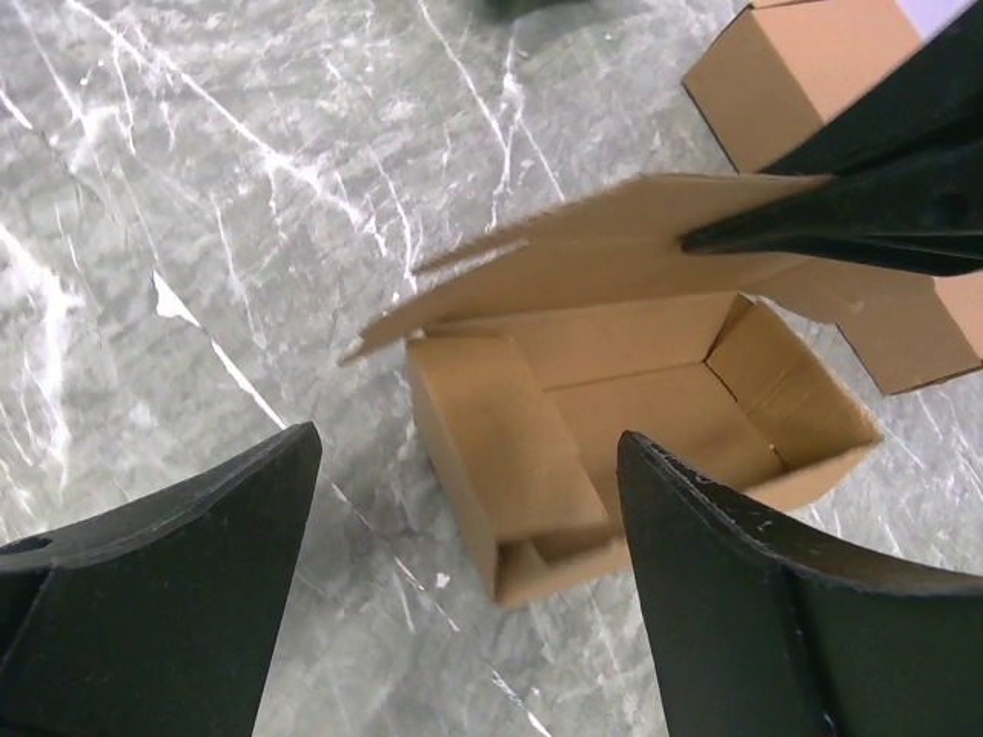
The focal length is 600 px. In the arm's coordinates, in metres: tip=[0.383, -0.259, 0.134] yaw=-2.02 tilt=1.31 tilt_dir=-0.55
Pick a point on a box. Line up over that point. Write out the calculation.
Box: pixel (592, 333)
Spot straight below the gripper: (377, 519)
Error right in the picture ≈ 0.088 m
Error up in the picture ≈ 0.087 m
Picture right, in the arm's axes = (cos(yaw), sin(yaw)) = (cos(-2.02), sin(-2.02)) = (-0.434, -0.901)
Picture up, in the arm's axes = (-sin(yaw), cos(yaw)) = (0.901, -0.434)
Move = error right · picture right + error up · picture up = 0.088 · (-0.434, -0.901) + 0.087 · (0.901, -0.434) = (0.040, -0.117) m
Target = tip + move = (0.383, -0.259) + (0.040, -0.117) = (0.423, -0.376) m
Length of the move = √(0.040² + (-0.117)²) = 0.124 m
Lined up to begin with (within 0.02 m)? 0.124 ≥ 0.02, so no
